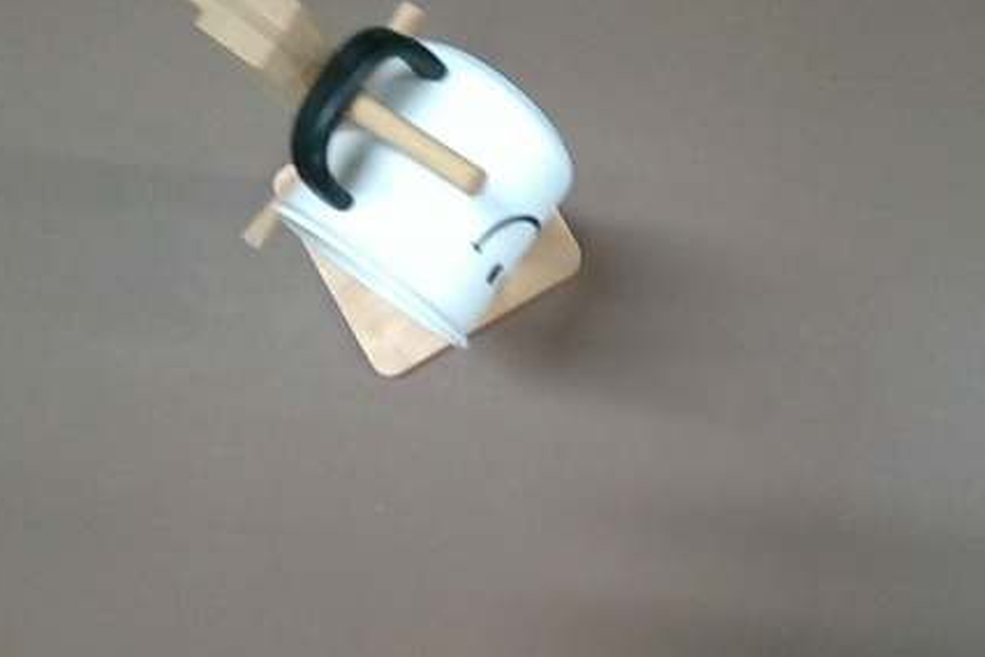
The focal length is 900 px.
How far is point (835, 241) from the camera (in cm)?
59.5
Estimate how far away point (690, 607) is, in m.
0.615
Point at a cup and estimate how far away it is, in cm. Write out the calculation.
Location: (435, 246)
Endpoints: (364, 282), (509, 84)
Size in pixels = √((509 − 364)² + (282 − 84)²) = 245 px
Actual size ≈ 9.0 cm
Depth = focal length × actual size / size in pixels = 900 × 9.0 / 245 = 33.1 cm
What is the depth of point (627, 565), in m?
0.617
